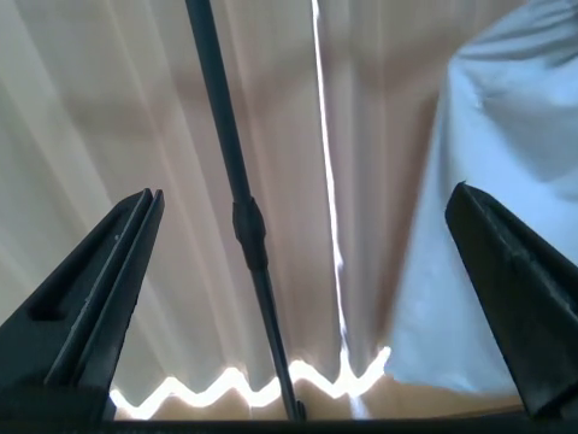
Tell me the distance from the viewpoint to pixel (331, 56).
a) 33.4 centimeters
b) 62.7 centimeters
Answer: b
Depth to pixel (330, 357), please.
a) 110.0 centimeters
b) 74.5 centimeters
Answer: a
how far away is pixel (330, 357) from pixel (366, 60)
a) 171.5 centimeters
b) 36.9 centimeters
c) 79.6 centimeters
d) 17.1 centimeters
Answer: c
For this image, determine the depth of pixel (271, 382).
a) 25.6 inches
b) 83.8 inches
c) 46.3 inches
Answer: c
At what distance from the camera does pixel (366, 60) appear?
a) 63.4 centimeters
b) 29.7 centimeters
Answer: a
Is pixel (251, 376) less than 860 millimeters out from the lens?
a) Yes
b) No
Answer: b
